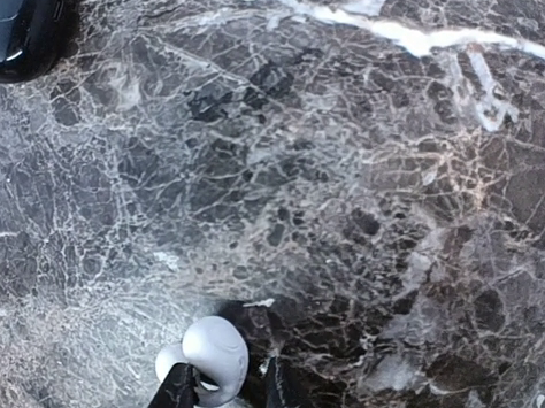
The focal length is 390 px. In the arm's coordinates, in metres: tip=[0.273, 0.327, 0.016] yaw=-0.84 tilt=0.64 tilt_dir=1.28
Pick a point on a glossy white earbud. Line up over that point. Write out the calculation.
Glossy white earbud: pixel (212, 347)
Where the gripper would land: (229, 378)
Offset right in the picture ≈ -0.003 m
Offset up in the picture ≈ 0.010 m
Picture right, in the arm's axes = (cos(yaw), sin(yaw)) = (cos(-0.84), sin(-0.84)) = (0.667, -0.745)
Picture up, in the arm's axes = (-sin(yaw), cos(yaw)) = (0.745, 0.667)
Move = offset right * picture right + offset up * picture up = -0.003 * (0.667, -0.745) + 0.010 * (0.745, 0.667) = (0.005, 0.009) m
New position = tip + move = (0.273, 0.327) + (0.005, 0.009) = (0.278, 0.336) m
Distance to move = sqrt(0.005^2 + 0.009^2) = 0.010 m
Lined up already (within 0.02 m)? 0.010 < 0.02, so yes
